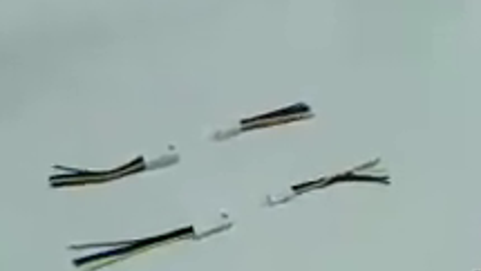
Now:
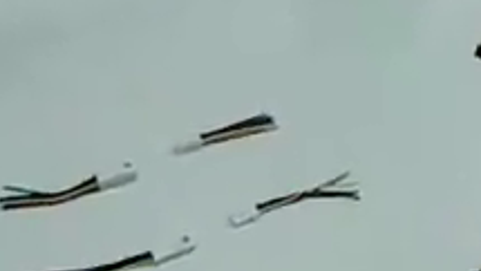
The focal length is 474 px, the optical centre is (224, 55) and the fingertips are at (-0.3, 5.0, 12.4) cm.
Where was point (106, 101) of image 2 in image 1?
[150, 90]
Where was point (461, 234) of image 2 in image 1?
out of view
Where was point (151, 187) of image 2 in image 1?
[192, 168]
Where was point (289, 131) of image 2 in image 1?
[324, 118]
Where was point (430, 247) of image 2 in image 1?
[456, 231]
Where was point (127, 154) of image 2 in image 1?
[171, 138]
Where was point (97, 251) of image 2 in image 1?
[141, 225]
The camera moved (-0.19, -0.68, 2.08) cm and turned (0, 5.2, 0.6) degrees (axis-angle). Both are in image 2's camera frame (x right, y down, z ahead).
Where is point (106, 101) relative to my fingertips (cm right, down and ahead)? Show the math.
Match in image 1: (150, 90)
Lens distortion: too large to triangulate
Estimated depth ≈ 36.5 cm
Right of the camera ≈ -9.3 cm
Down from the camera ≈ 3.6 cm
From the fingertips = (right, down, depth) - fingertips = (-9.3, 3.6, 36.5) - (-0.3, 5.0, 12.4) = (-9.0, -1.4, 24.1) cm
Would the fingertips close on that exact spot? no
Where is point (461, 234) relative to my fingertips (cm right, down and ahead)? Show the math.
Match in image 1: out of view, so can't triangulate
Estimated depth ≈ 28.7 cm
Right of the camera ≈ 16.8 cm
Down from the camera ≈ 12.6 cm
From the fingertips = (right, down, depth) - fingertips = (16.8, 12.6, 28.7) - (-0.3, 5.0, 12.4) = (17.1, 7.6, 16.3) cm
Would the fingertips close on that exact spot? no
